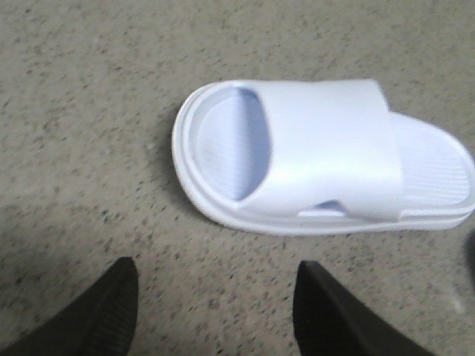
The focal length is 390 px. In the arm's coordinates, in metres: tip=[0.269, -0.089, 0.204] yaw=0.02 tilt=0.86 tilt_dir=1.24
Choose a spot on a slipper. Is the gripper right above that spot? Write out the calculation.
Slipper: pixel (276, 157)
Spot straight below the gripper: (143, 313)
Gap right in the picture ≈ 0.053 m
Gap up in the picture ≈ 0.077 m
Picture right, in the arm's axes = (cos(yaw), sin(yaw)) = (cos(0.02), sin(0.02)) = (1.000, 0.020)
Picture up, in the arm's axes = (-sin(yaw), cos(yaw)) = (-0.020, 1.000)
Move = gap right * picture right + gap up * picture up = 0.053 * (1.000, 0.020) + 0.077 * (-0.020, 1.000) = (0.051, 0.078) m
Goal = tip + move = (0.269, -0.089) + (0.051, 0.078) = (0.320, -0.011) m
Length of the move = sqrt(0.051^2 + 0.078^2) = 0.093 m
Lined up (within 0.02 m)? 0.093 >= 0.02, so no
